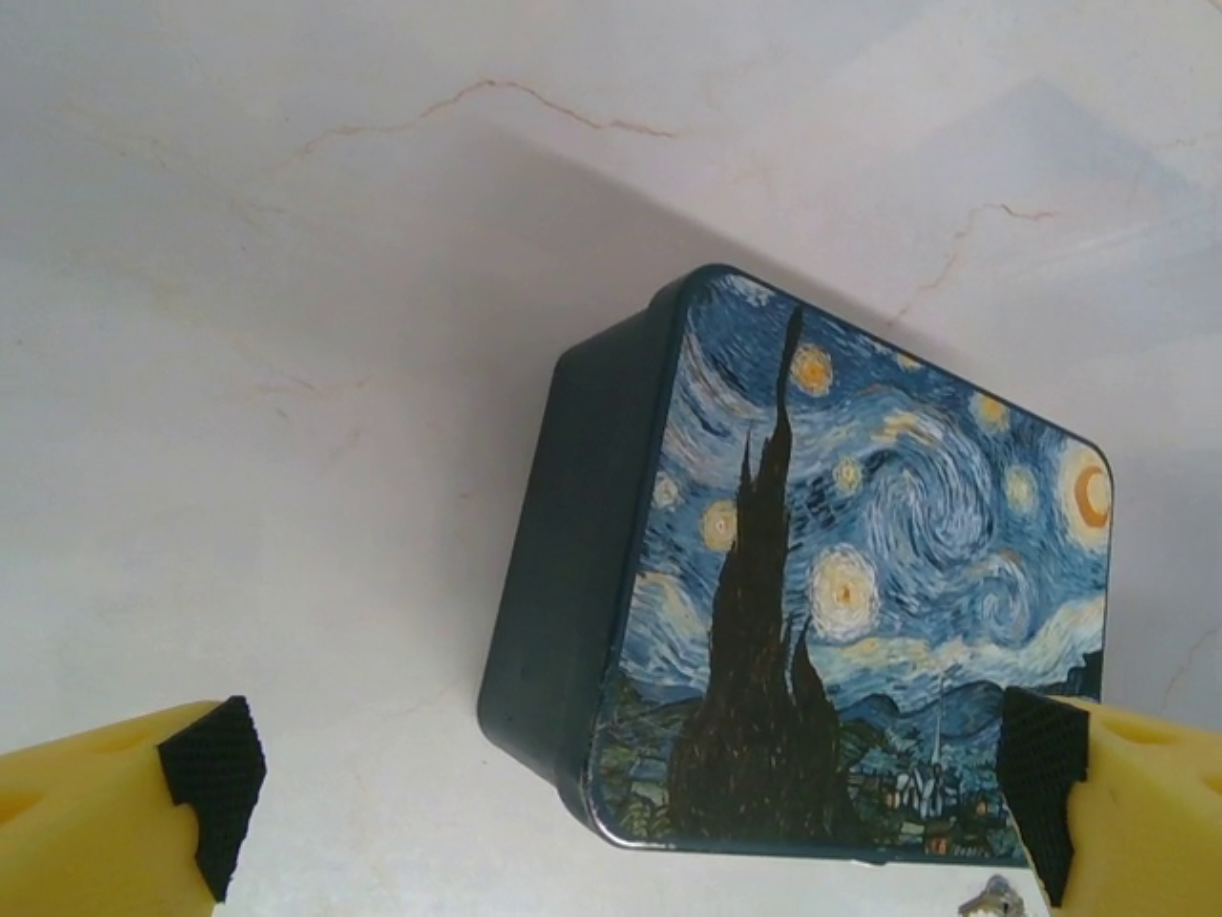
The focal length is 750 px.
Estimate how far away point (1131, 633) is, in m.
0.367
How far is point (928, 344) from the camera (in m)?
0.316
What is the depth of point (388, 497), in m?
0.204
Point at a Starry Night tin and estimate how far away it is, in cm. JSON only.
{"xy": [799, 549], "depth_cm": 17.3}
